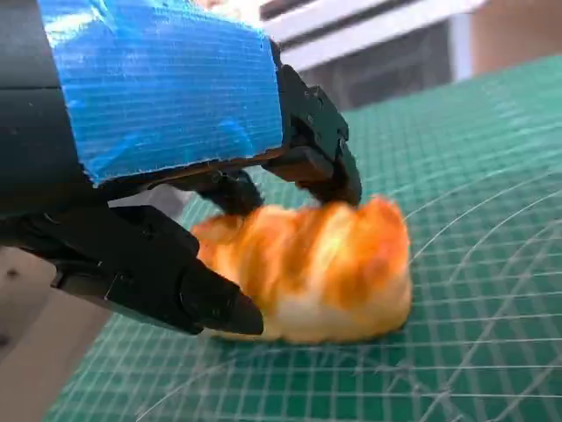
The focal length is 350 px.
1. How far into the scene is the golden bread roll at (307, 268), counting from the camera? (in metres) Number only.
0.135
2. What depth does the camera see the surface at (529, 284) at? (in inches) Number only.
5.3
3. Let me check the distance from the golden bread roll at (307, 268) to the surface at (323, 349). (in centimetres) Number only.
3.9
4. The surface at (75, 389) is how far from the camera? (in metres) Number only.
0.177
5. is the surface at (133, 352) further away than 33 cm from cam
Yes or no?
no
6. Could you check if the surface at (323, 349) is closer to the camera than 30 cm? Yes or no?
yes
